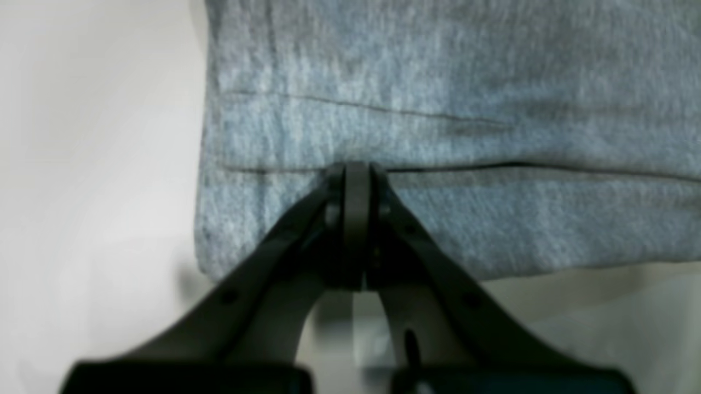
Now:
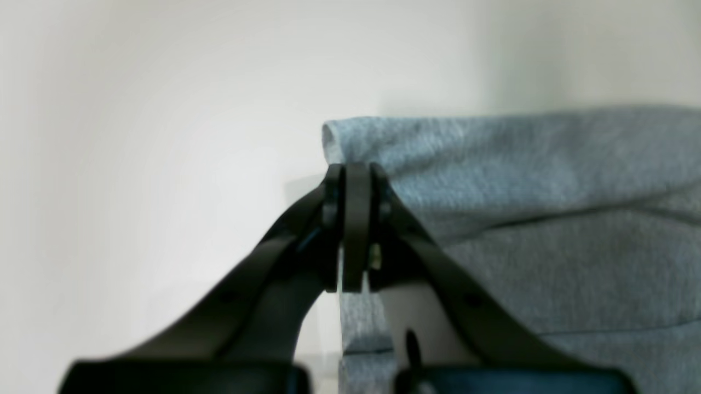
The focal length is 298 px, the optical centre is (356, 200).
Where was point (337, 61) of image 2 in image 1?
out of view
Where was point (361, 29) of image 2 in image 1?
out of view
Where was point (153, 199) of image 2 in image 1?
out of view
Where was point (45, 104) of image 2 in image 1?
out of view
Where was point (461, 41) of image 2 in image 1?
out of view
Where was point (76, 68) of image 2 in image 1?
out of view
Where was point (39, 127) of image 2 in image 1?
out of view
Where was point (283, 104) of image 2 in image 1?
out of view
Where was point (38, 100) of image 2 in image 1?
out of view
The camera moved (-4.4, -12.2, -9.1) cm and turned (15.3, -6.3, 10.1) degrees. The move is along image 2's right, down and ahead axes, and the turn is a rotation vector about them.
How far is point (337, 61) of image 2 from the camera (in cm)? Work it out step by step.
In image 1: out of view, so can't triangulate
Estimated depth ≈ 21.2 cm
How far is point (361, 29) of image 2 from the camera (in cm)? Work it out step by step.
In image 1: out of view, so can't triangulate
Estimated depth ≈ 21.4 cm
